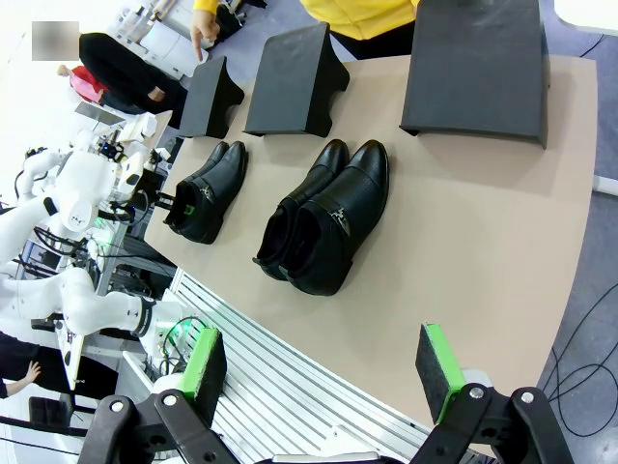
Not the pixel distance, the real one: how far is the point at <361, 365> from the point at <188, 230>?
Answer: About 20.1 inches apart.
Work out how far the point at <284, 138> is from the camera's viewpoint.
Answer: About 30.8 inches.
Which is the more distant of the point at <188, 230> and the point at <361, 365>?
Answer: the point at <188, 230>
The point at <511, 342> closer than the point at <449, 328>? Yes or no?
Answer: Yes
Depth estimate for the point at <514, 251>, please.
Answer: 15.7 inches.
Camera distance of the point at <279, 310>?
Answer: It's 24.7 inches away.
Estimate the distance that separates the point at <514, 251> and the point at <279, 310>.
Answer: About 16.1 inches.
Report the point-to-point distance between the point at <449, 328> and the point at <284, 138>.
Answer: It's about 21.8 inches.
